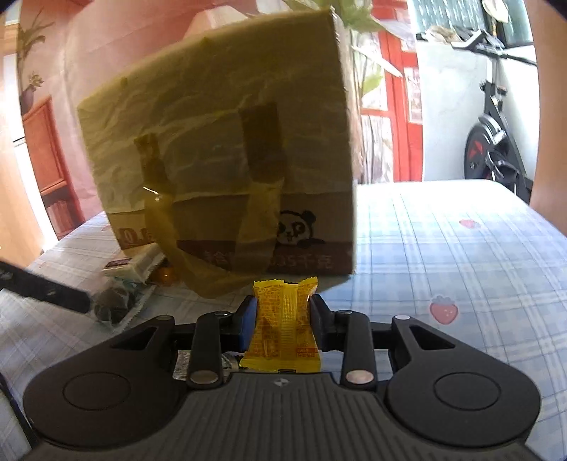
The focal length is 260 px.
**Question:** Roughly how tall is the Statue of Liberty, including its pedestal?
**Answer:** It stands about 93 metres tall from the ground to the torch.

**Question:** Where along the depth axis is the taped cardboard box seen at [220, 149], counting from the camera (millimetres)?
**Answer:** Maybe 197 mm.

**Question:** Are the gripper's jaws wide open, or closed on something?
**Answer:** The gripper is closed on a small yellow packet.

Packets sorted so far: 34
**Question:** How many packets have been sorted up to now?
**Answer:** 34 packets

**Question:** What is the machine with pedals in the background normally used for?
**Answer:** Indoor cycling exercise

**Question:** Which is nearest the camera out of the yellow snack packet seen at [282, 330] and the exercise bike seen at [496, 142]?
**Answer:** The yellow snack packet is nearer.

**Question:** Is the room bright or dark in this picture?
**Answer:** Bright, with daylight coming in

